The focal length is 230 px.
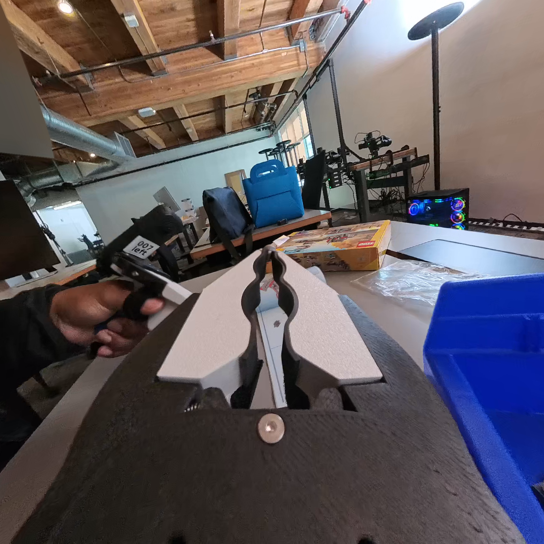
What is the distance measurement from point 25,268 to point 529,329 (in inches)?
104.73

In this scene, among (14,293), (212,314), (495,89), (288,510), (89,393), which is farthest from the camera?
(495,89)

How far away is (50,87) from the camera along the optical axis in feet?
11.967

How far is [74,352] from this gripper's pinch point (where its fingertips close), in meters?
0.299

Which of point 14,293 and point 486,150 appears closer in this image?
point 14,293

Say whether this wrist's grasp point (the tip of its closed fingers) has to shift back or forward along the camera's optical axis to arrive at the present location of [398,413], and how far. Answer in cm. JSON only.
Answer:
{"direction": "back", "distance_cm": 9.5}

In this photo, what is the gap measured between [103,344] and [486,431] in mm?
352

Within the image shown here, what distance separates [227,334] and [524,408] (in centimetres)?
21.7

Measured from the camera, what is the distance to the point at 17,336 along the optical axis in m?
0.261

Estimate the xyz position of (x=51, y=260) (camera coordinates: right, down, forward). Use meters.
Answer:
(-1.804, -0.094, 1.867)

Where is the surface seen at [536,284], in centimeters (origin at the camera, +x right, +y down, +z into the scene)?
(15.5, 0.7, 13.4)

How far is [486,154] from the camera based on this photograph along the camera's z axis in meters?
2.210

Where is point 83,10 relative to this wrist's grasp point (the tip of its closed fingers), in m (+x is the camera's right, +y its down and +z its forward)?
(-2.270, -3.126, 2.592)

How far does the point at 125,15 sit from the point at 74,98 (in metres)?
2.063

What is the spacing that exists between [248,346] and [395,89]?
407.7cm

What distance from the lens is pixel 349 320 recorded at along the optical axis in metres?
0.084

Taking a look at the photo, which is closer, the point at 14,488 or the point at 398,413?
the point at 398,413

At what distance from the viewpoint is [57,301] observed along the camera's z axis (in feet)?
0.892

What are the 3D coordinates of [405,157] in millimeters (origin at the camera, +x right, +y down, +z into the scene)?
(1536, -1320, 2635)

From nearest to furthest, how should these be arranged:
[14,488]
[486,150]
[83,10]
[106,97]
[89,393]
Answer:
[14,488]
[89,393]
[486,150]
[83,10]
[106,97]

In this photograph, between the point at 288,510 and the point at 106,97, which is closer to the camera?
the point at 288,510

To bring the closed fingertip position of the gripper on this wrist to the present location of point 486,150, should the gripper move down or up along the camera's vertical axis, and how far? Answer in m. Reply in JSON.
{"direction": "up", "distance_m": 1.158}

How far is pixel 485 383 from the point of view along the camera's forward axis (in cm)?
15.9

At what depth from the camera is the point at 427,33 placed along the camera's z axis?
2.078 meters

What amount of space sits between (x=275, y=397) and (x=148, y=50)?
4.779 m

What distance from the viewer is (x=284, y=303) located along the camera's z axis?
10.6 centimetres

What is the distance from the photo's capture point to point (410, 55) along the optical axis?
8.614 ft
